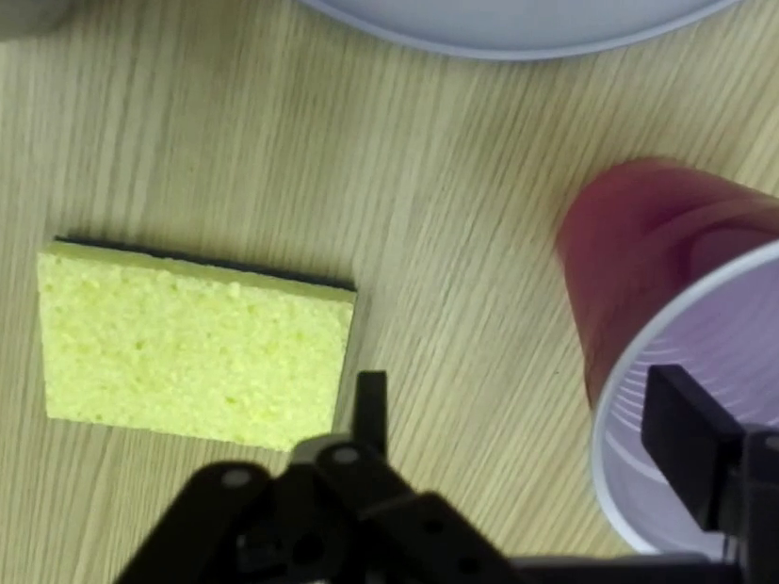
Against the yellow sponge, is the grey round plate at <481, 29> positioned right or left in this shot? Right.
Starting from the grey round plate at <481, 29>, which way in the image do you go to reach the yellow sponge: up or down? Down.
